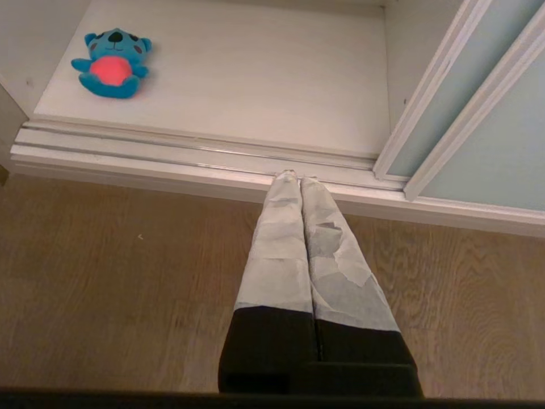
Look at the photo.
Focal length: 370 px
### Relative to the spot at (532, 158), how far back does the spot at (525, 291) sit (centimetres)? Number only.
15.7

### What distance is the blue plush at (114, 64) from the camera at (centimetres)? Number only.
71.5

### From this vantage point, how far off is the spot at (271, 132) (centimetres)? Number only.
75.1

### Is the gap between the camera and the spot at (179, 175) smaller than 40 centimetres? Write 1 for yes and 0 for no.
0

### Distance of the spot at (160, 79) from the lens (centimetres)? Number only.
79.0

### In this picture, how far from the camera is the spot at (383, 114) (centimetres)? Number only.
79.0

